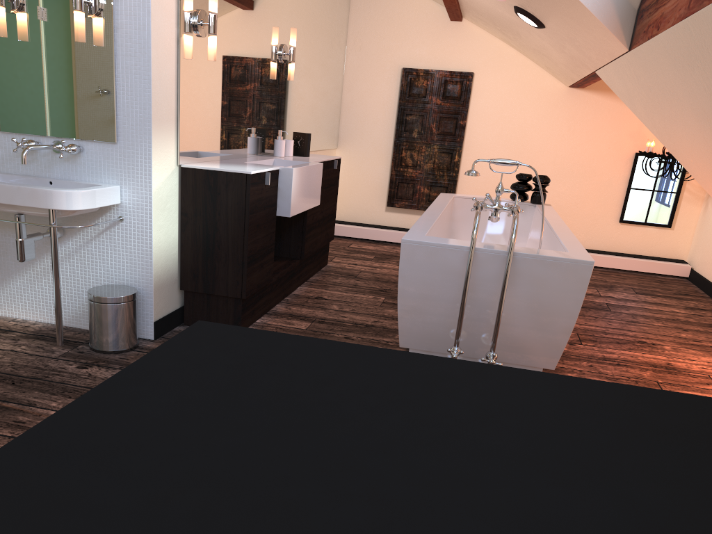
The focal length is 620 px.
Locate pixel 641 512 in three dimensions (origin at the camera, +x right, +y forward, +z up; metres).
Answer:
(0.29, 0.63, -0.23)

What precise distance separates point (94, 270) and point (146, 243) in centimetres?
33

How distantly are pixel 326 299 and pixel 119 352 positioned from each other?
1460mm

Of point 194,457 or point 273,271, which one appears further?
point 273,271

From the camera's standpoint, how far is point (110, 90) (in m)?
2.72

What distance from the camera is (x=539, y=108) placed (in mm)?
5593

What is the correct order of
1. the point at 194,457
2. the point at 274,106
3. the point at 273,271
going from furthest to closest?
1. the point at 274,106
2. the point at 273,271
3. the point at 194,457

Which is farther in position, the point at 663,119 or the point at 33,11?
the point at 663,119

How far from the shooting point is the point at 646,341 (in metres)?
3.68

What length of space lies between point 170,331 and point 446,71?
3.74m

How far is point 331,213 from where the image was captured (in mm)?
4678

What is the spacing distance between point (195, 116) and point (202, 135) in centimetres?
12

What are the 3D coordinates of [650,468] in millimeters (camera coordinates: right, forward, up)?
(342, 716, -205)

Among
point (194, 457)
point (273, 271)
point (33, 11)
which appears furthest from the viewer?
point (273, 271)

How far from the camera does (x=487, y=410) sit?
83 cm

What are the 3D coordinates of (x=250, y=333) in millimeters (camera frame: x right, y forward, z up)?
(-177, 1035, -70)

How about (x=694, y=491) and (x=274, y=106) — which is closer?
(x=694, y=491)

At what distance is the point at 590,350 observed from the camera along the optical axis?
3433 millimetres

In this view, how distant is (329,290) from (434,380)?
330 cm

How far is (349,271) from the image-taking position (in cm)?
476

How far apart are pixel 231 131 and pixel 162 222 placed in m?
0.86

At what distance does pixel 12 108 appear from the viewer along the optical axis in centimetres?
284

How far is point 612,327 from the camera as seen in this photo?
3.89 m
